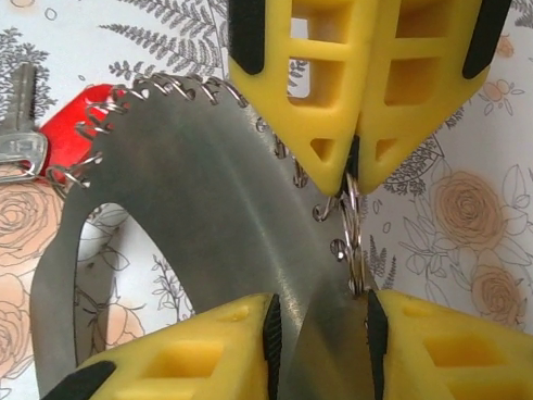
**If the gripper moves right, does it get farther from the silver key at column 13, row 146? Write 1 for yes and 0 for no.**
1

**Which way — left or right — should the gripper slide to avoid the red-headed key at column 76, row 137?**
right

